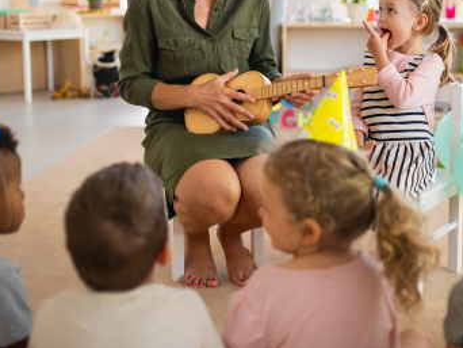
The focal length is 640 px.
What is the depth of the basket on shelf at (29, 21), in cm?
549.2
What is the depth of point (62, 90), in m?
5.55
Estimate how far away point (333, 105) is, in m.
1.10
